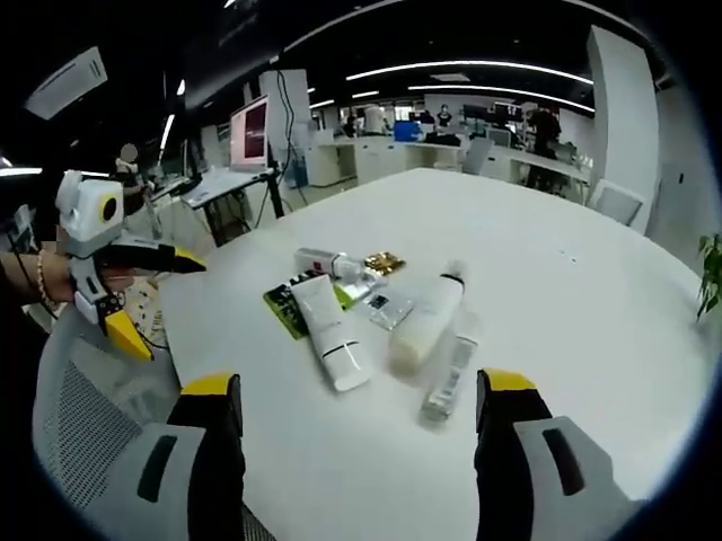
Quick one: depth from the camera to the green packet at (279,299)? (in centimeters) 34.4 cm
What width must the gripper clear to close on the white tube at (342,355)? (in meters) 0.043 m
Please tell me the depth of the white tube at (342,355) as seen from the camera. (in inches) 8.7 in
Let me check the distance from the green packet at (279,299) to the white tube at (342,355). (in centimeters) 16.6 cm
